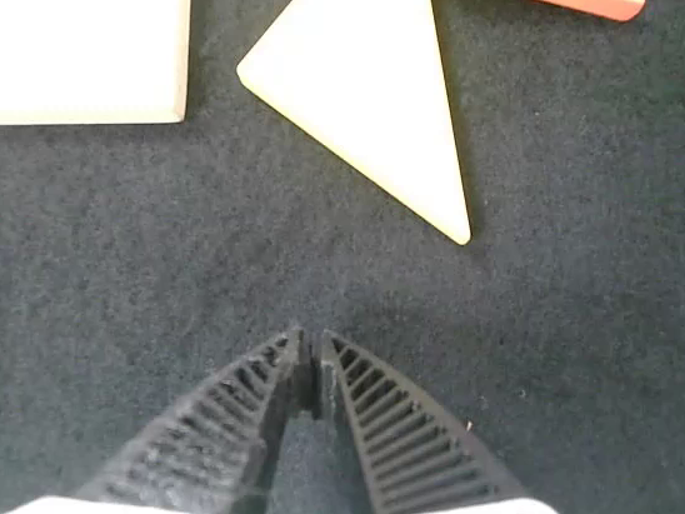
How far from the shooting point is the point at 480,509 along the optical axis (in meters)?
0.076

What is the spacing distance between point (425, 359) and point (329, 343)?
0.029 metres

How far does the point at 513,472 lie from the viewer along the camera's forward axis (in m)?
0.131

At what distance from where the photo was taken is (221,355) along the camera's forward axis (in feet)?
0.466

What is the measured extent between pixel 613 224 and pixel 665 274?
0.017 metres

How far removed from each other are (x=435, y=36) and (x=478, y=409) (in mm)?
92

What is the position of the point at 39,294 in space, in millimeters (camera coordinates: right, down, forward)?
(-77, 10, 148)

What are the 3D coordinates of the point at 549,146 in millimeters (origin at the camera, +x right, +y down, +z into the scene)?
(52, -28, 141)

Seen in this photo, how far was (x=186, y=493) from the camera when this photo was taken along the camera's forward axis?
0.269 ft

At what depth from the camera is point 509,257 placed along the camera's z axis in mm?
140

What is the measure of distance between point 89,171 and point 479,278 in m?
0.105

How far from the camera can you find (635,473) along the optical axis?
0.434ft

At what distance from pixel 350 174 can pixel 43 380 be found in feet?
0.300

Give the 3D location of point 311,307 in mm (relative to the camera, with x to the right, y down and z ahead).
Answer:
(-8, 13, 143)

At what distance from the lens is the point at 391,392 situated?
0.346ft

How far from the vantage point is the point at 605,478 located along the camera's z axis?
0.133 m

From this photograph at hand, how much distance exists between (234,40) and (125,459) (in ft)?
0.359

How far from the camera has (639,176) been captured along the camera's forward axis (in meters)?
0.138
